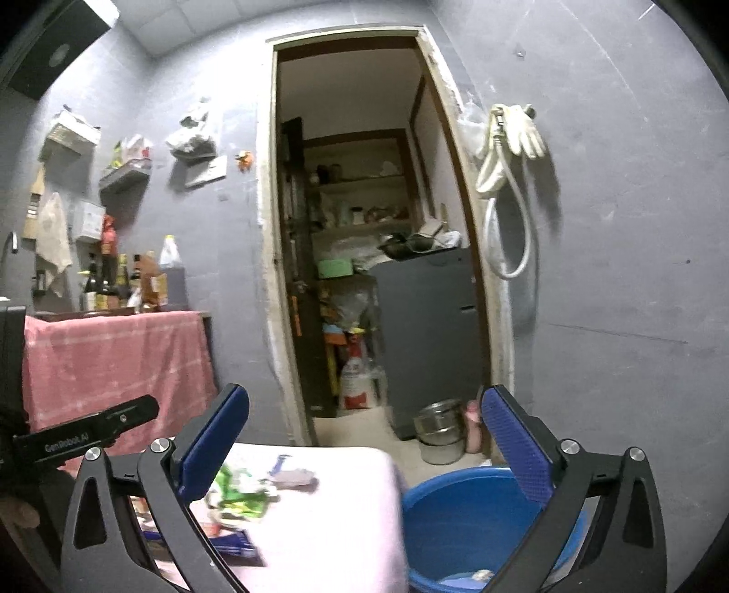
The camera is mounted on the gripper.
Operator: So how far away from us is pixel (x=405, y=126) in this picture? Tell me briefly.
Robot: Pixel (x=405, y=126) has a depth from the camera of 202.3 cm.
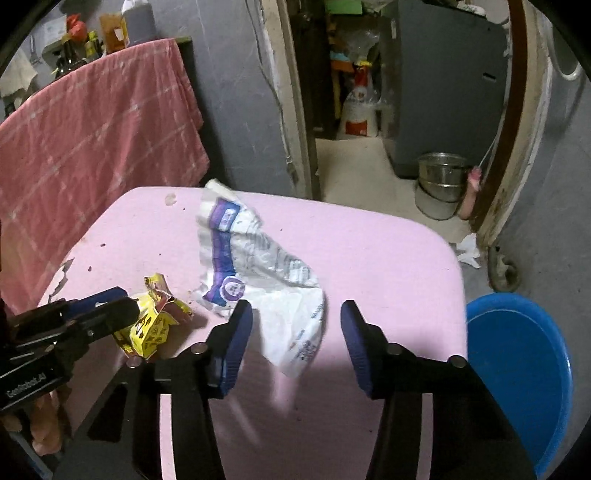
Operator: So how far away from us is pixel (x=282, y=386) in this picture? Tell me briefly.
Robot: Pixel (x=282, y=386) has a depth from the camera of 10.4 cm.
